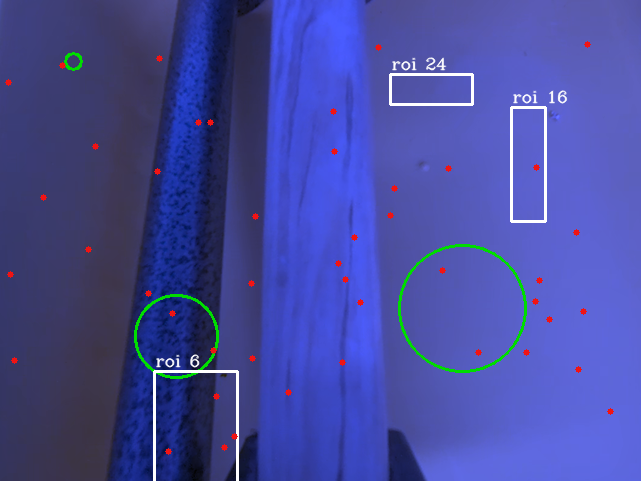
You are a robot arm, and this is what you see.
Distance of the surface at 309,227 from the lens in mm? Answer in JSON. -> {"answer_mm": 78}
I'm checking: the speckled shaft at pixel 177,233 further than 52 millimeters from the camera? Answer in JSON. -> {"answer": true}
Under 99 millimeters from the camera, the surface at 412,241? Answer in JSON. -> {"answer": false}
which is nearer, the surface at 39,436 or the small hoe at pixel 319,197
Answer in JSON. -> {"answer": "small hoe at pixel 319,197"}
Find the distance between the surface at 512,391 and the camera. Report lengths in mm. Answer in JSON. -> {"answer_mm": 138}
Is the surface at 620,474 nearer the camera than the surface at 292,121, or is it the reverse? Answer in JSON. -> {"answer": "surface at 292,121"}
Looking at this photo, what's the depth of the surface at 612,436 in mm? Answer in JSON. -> {"answer_mm": 133}
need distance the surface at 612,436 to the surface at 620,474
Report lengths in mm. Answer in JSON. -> {"answer_mm": 10}
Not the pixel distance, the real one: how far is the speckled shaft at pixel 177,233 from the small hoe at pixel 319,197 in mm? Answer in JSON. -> {"answer_mm": 39}
